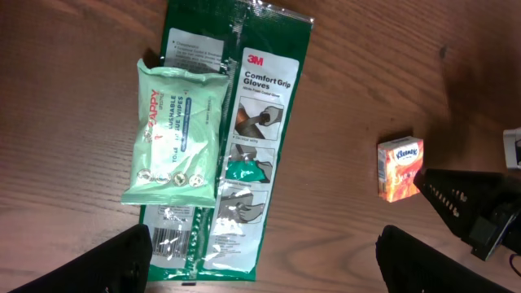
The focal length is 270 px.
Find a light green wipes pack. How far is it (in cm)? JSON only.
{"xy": [181, 94], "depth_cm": 22.4}
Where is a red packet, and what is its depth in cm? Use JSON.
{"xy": [400, 151], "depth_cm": 32.7}
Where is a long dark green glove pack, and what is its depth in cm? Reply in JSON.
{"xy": [239, 39], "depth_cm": 25.0}
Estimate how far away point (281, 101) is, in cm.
27.1
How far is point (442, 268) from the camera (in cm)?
6.3
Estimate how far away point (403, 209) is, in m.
0.376
